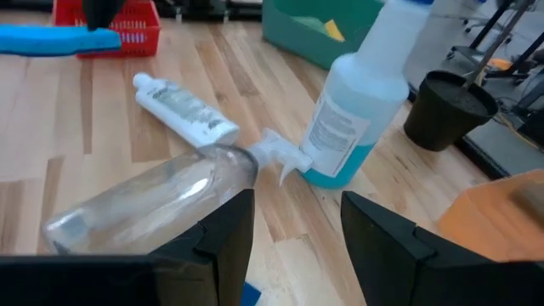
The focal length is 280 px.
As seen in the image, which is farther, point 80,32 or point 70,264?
point 80,32

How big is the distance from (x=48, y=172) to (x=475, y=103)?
0.611 meters

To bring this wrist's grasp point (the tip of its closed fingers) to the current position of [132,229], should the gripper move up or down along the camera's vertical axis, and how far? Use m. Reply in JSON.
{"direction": "down", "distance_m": 0.046}

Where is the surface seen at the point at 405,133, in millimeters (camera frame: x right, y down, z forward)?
(246, -40, 505)

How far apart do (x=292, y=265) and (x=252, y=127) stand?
216 mm

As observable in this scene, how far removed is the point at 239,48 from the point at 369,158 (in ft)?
1.159

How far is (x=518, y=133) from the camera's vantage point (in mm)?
2348

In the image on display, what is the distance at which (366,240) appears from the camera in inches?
3.22

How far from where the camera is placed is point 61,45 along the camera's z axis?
10.42 inches

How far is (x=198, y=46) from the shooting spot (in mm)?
559

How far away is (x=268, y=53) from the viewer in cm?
60.1

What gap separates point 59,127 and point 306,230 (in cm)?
34.1

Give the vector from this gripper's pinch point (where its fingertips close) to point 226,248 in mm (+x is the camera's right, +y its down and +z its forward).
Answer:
(-22, 5, -42)

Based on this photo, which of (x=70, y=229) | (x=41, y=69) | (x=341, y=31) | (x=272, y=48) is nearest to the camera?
(x=70, y=229)

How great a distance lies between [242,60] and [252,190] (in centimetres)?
49.7

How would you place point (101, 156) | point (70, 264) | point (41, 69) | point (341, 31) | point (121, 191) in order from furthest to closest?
1. point (341, 31)
2. point (41, 69)
3. point (101, 156)
4. point (121, 191)
5. point (70, 264)

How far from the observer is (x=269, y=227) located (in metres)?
0.323

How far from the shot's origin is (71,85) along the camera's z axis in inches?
16.17

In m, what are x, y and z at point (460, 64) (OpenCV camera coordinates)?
(2.102, -1.010, 3.057)

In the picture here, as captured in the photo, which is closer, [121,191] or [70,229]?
[70,229]

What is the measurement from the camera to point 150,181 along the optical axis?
26.5 centimetres

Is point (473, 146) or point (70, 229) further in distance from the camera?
point (473, 146)

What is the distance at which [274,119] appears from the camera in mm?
455

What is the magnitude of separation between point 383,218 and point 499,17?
157.89 inches

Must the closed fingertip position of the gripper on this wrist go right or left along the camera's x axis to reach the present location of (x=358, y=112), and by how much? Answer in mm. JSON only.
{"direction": "right", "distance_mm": 78}

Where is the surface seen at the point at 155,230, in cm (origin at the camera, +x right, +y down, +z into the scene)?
(-10.4, 6.9, 24.8)

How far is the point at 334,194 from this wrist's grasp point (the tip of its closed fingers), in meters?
0.279
